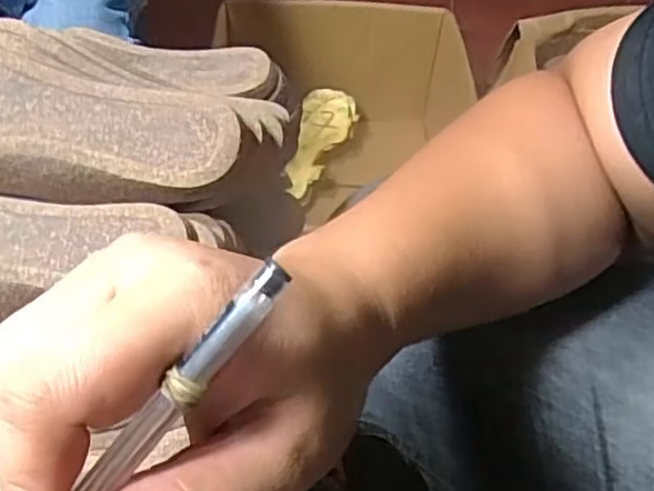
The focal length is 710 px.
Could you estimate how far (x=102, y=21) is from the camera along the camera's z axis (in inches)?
26.24

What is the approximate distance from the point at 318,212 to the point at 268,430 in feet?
3.299

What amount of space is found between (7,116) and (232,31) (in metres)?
0.880

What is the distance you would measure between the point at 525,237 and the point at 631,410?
0.438 feet

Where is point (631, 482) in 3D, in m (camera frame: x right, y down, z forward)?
(0.161, 0.128, 0.404)

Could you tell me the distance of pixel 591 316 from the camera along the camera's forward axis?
0.425 metres

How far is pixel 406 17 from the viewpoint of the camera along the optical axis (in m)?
1.230

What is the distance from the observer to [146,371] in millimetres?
171

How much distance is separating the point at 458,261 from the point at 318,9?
3.169 ft

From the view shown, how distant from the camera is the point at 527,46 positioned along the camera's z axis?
109.3 centimetres

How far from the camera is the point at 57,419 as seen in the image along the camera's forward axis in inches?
6.21

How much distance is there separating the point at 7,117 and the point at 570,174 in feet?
0.931

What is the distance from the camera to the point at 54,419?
0.517 ft

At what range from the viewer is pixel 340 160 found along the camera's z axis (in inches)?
49.52

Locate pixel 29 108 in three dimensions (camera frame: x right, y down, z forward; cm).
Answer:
(-15.7, -7.2, 35.9)

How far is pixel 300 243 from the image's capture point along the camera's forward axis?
0.966 feet

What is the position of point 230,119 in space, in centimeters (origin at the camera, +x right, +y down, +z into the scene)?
(-5.1, -6.4, 36.1)
